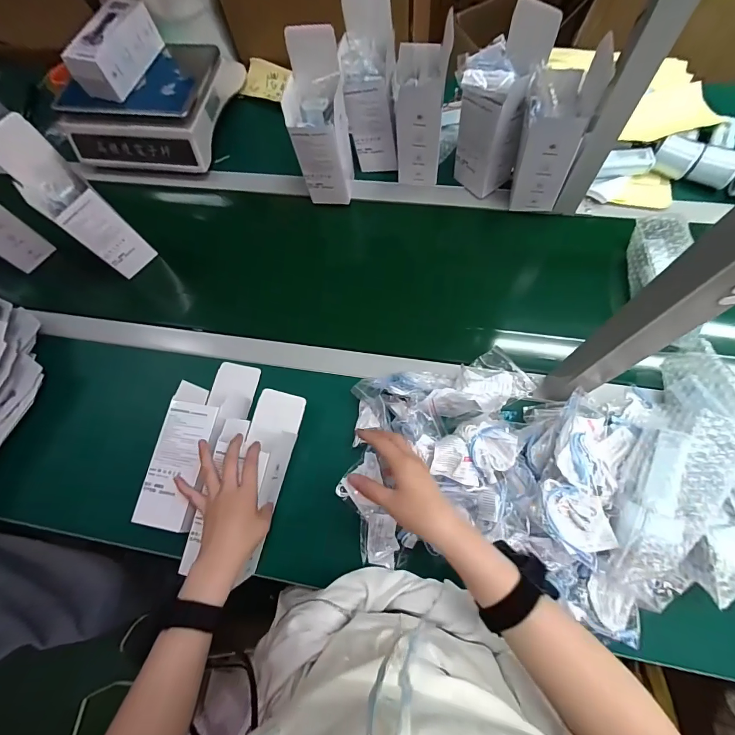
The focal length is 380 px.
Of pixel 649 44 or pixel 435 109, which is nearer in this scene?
pixel 649 44

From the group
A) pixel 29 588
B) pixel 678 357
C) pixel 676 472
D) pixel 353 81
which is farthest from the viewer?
pixel 29 588

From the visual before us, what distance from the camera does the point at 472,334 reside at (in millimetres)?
836

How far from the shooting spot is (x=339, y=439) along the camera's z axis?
578mm

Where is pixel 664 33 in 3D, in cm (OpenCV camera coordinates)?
(32.1, -36.1, 40.9)

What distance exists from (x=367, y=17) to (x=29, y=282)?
78.2cm

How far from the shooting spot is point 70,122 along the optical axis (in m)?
0.723

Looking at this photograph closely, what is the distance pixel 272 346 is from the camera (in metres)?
1.030

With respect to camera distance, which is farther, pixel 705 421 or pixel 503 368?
pixel 503 368

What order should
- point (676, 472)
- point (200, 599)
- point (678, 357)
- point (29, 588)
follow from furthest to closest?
point (29, 588)
point (678, 357)
point (676, 472)
point (200, 599)

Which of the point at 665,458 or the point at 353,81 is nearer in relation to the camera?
the point at 665,458

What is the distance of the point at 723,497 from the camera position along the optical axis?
0.414 metres

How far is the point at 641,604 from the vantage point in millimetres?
452

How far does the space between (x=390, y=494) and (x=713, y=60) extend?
1.455 metres

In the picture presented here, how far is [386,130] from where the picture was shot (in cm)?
64.7

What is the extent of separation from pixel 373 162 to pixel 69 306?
72.2 cm

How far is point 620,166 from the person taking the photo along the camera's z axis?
0.640 metres

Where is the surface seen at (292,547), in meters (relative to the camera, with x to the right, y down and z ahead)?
(-0.106, 0.255, 0.538)

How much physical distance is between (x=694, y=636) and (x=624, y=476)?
0.258m

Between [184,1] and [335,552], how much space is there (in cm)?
102.7

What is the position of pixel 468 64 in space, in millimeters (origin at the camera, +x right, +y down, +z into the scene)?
(141, -425, 532)

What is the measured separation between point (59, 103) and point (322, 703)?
0.970m

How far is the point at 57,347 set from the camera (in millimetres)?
645
